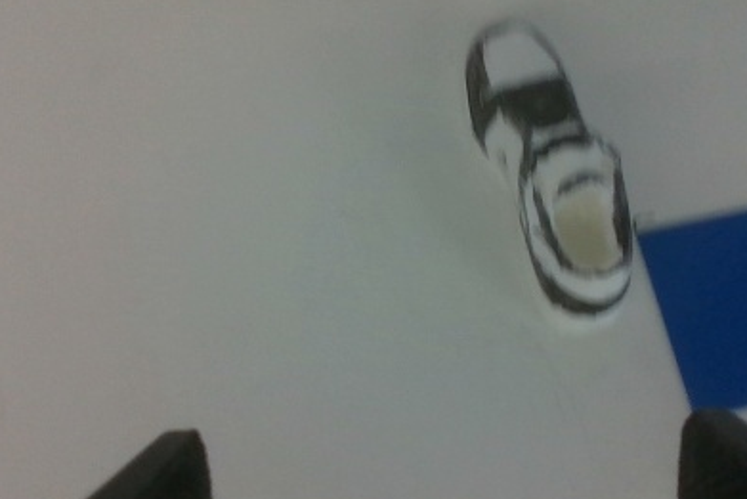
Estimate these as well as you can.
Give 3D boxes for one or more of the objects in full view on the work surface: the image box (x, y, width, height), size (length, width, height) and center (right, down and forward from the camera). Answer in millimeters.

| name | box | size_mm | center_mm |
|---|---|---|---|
| black and white shoe | [466, 21, 166, 300] | [162, 46, 74] | [80, -42, 408] |

